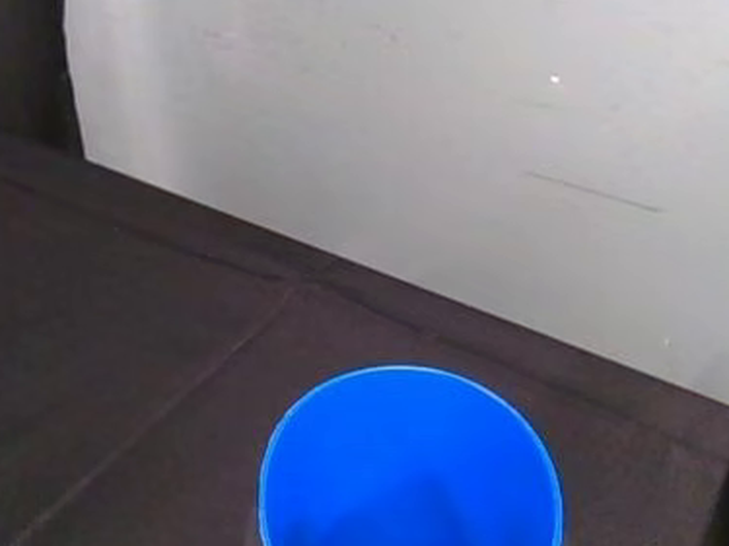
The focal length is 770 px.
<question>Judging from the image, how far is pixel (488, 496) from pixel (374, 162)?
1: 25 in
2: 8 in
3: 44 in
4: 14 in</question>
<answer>1</answer>
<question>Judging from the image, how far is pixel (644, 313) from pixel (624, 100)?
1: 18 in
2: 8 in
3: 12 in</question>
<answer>2</answer>
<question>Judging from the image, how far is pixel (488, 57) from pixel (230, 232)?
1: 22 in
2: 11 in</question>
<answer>2</answer>
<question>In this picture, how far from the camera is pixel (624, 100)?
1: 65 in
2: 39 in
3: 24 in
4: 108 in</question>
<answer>3</answer>
